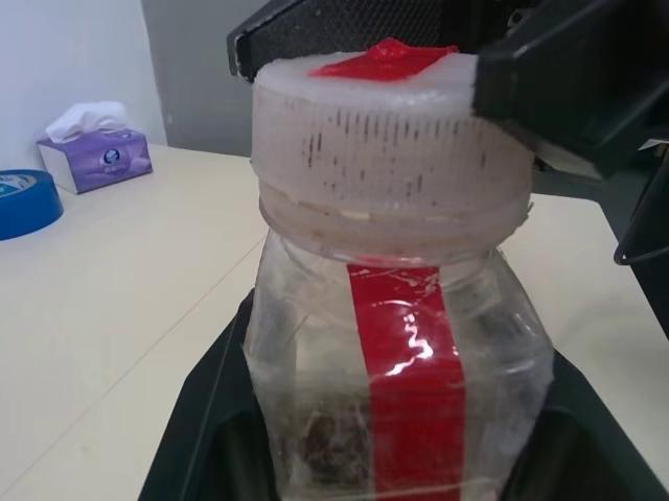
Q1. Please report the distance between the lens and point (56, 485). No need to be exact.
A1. 229 mm.

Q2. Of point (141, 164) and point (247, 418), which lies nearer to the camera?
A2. Point (247, 418).

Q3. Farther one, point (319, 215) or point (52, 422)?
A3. Point (52, 422).

